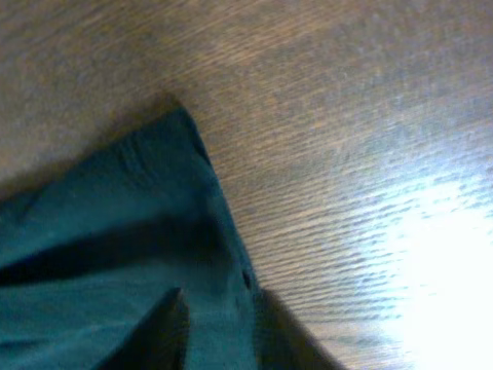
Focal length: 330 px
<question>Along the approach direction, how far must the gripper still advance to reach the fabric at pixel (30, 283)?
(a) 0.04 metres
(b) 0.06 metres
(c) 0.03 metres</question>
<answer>b</answer>
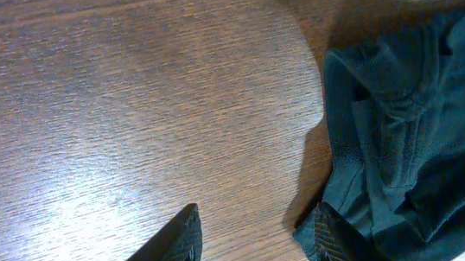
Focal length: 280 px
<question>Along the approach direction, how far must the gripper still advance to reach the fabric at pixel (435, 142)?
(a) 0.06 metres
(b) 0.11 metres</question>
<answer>a</answer>
